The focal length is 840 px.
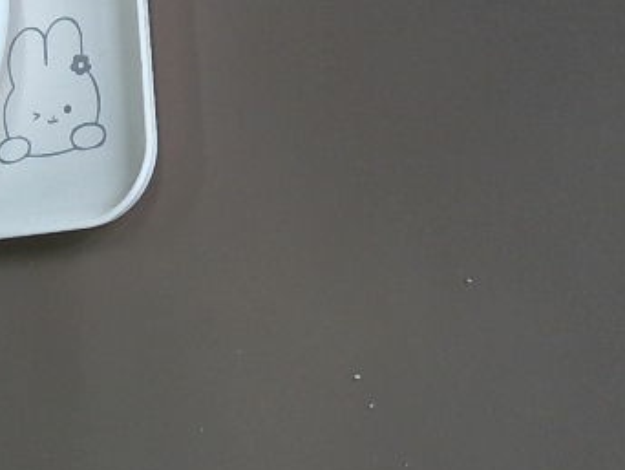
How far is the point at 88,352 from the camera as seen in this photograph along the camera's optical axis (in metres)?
0.37

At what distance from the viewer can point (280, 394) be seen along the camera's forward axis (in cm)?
34.5

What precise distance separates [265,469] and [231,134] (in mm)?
137

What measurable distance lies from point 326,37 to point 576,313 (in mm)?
142

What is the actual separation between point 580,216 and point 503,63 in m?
0.06

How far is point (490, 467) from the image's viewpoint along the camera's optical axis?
31.8cm

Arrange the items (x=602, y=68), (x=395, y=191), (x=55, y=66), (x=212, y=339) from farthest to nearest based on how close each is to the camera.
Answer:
(x=55, y=66) → (x=212, y=339) → (x=395, y=191) → (x=602, y=68)

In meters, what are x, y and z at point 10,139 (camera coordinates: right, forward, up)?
(-0.145, 0.391, 0.045)

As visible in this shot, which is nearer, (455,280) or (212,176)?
(455,280)

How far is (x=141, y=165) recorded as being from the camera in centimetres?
36.7

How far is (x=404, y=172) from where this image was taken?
33.1 centimetres

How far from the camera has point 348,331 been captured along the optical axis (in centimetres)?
33.6

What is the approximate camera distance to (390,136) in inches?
13.13

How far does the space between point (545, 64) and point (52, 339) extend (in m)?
0.24

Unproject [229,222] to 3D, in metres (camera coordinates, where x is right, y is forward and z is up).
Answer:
(-0.035, 0.354, 0.005)

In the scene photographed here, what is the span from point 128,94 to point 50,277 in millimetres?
92

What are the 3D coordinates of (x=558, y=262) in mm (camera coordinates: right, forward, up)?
(86, 313, -9)

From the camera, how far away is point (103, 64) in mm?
375

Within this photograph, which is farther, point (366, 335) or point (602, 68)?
point (366, 335)

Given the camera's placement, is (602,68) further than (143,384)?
No

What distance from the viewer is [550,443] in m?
0.31

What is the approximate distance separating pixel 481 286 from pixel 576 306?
0.107 ft

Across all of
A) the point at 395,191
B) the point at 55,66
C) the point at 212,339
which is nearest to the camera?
the point at 395,191
